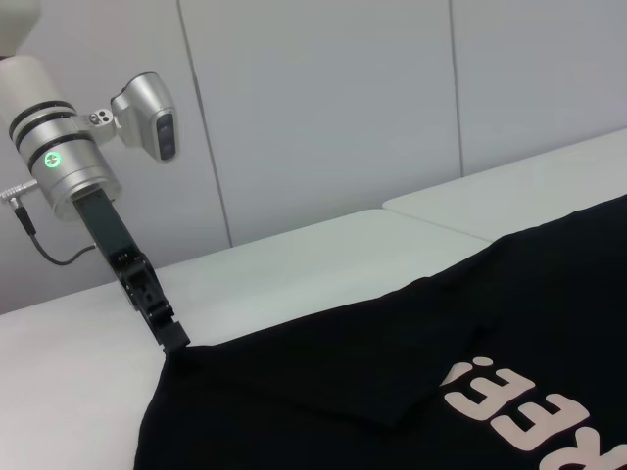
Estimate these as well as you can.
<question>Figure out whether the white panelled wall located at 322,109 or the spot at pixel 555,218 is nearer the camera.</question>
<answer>The spot at pixel 555,218.</answer>
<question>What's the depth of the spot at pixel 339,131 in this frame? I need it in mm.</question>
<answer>Approximately 880 mm.</answer>
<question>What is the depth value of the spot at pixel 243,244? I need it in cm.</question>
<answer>Approximately 87 cm.</answer>
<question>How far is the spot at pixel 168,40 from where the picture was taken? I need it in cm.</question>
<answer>Approximately 76 cm.</answer>
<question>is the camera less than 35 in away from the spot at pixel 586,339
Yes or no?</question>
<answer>Yes.</answer>
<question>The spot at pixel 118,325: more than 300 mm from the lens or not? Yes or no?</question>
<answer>Yes.</answer>
